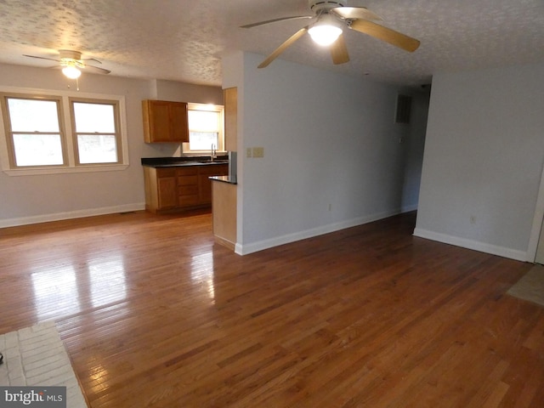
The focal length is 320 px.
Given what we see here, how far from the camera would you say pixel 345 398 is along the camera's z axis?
1.80 meters

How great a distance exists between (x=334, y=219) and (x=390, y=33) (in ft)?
11.1

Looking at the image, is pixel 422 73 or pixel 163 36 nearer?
pixel 163 36

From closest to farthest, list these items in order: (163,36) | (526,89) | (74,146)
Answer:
(163,36)
(526,89)
(74,146)

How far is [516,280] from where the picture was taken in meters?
3.37

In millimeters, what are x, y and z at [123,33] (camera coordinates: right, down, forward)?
(-1330, -1528, 2891)

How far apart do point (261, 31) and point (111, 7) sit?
1157 millimetres

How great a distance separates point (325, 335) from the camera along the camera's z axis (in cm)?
237

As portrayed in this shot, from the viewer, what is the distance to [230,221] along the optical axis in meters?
4.07

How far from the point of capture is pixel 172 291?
2.98m

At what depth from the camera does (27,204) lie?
501cm

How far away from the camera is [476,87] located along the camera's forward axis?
405 centimetres

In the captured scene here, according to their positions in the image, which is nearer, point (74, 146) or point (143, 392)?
point (143, 392)

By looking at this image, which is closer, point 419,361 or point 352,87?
point 419,361

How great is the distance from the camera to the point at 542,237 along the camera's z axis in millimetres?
3773

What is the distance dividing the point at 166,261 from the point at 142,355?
65.0 inches

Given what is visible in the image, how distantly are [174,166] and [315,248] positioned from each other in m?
3.10

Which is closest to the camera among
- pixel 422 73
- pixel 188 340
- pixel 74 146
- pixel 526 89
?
pixel 188 340

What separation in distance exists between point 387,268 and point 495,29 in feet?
7.90

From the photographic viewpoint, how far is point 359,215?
5.42 meters

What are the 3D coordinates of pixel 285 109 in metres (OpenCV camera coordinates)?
(0.16, -1.18, 4.01)

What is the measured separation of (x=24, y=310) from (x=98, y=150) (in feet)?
11.9

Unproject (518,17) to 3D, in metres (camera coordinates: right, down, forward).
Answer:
(1.77, -1.34, 2.31)
